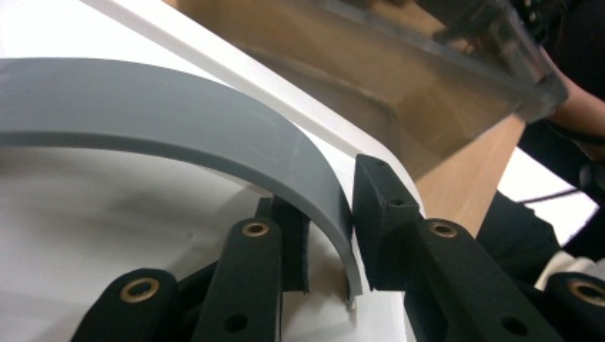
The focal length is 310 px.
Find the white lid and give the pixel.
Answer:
(107,214)

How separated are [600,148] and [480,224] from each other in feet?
0.972

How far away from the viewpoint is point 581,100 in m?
0.402

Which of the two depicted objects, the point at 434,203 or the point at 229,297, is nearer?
the point at 229,297

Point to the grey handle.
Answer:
(179, 121)

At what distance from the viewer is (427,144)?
31.5 cm

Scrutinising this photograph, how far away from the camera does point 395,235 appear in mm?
79

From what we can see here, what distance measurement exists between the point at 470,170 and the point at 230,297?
12.84 inches

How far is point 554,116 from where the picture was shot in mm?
425

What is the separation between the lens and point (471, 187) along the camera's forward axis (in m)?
0.303

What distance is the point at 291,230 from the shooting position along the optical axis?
0.087 metres

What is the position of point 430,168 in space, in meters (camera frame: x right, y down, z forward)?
(0.125, -0.002, 0.298)

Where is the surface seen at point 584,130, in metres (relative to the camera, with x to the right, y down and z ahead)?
(0.384, -0.054, 0.416)

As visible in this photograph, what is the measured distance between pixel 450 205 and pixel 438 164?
0.158 ft

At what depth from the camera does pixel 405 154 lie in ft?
0.986

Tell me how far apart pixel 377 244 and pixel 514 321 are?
0.111 ft

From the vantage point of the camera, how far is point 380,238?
0.260ft
